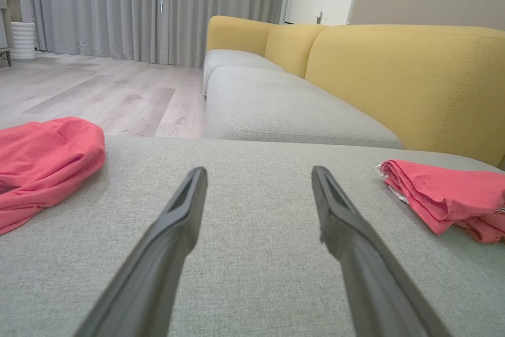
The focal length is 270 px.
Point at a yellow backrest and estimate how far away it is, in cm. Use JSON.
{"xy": [441, 80], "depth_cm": 73.8}
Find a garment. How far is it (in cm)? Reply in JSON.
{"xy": [475, 200], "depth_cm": 26.9}
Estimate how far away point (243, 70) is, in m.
1.391
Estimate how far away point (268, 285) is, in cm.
21.4
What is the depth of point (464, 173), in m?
0.324
